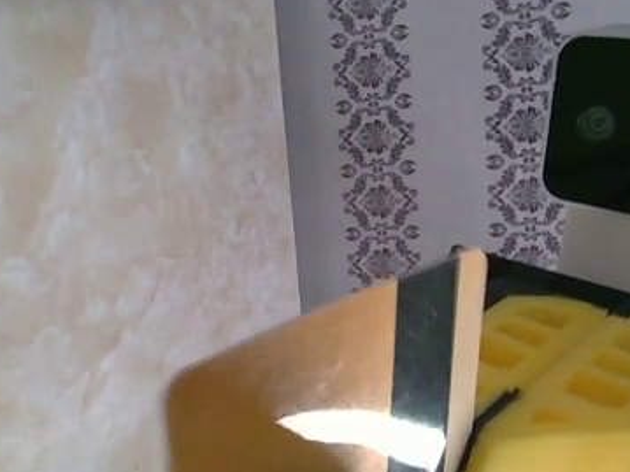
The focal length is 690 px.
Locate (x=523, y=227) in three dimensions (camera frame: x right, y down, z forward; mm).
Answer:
(181, -7, 615)

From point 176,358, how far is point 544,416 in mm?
347

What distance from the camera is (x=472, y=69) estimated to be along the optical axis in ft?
1.992

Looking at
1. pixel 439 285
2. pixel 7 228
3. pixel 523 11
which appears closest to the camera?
pixel 439 285

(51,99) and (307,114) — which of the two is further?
(307,114)

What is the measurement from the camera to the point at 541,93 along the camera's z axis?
1.946 feet

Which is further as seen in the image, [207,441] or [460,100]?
[460,100]

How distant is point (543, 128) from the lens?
59.7 cm

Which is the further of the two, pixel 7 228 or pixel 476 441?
pixel 7 228

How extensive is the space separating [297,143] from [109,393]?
359 mm

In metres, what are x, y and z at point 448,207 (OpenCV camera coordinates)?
(0.119, -0.025, 0.633)

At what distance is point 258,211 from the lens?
0.566m

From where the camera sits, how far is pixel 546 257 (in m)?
0.613

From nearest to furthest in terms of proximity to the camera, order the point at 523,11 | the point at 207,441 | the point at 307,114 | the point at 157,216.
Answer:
the point at 207,441 < the point at 157,216 < the point at 523,11 < the point at 307,114

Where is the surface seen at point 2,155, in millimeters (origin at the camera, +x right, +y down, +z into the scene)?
(-138, -36, 297)

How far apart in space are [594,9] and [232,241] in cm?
34.3

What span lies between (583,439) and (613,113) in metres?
0.092

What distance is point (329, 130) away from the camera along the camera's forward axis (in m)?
0.653

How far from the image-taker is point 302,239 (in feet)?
2.225

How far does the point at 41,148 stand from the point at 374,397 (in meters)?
0.279

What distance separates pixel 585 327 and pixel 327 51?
53.0cm

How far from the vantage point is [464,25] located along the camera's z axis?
23.77 inches

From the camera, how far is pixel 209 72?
48.9cm
